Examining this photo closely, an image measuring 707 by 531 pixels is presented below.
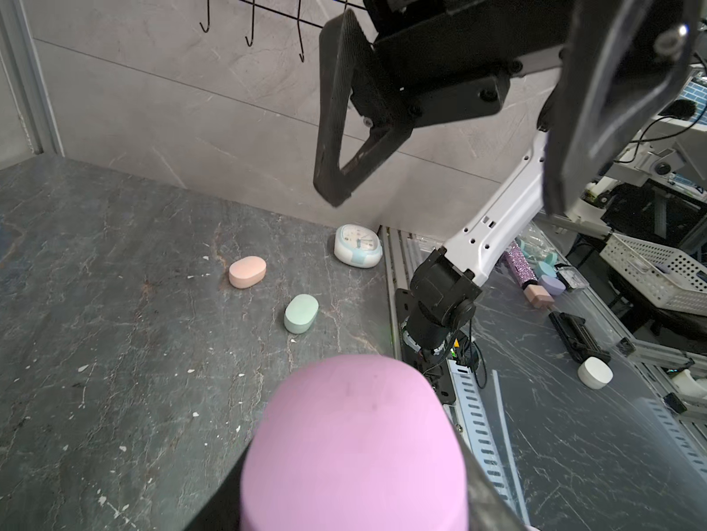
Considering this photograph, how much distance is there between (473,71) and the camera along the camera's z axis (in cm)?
13.3

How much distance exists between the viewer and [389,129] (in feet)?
0.51

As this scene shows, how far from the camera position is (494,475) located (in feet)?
1.20

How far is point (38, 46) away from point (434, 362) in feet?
2.85

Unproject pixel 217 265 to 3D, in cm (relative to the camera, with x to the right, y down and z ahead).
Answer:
(-22.3, -0.1, 49.1)

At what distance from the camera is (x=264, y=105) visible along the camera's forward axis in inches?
22.92

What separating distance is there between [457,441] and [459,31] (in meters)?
0.14

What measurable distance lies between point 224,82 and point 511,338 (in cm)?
71.0

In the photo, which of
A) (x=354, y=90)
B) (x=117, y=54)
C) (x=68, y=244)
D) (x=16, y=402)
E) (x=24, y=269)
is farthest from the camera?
(x=117, y=54)

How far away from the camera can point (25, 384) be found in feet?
1.01

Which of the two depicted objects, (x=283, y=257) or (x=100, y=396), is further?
(x=283, y=257)

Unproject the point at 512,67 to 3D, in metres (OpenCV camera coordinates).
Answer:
(0.072, -0.084, 0.129)

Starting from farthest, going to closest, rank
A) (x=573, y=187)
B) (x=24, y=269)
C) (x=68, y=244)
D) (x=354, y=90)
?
1. (x=68, y=244)
2. (x=24, y=269)
3. (x=354, y=90)
4. (x=573, y=187)

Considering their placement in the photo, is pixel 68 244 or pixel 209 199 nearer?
pixel 68 244

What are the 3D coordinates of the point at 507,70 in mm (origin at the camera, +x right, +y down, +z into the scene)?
(71, -83, 131)

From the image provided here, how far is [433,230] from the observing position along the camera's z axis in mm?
739

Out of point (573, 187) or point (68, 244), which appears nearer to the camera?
point (573, 187)

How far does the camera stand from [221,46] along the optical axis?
0.53m

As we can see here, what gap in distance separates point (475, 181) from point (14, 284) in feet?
2.55

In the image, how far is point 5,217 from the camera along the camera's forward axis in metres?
0.45

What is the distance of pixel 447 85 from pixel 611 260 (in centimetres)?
122.9

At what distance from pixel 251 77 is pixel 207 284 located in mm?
375

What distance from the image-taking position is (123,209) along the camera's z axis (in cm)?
52.7
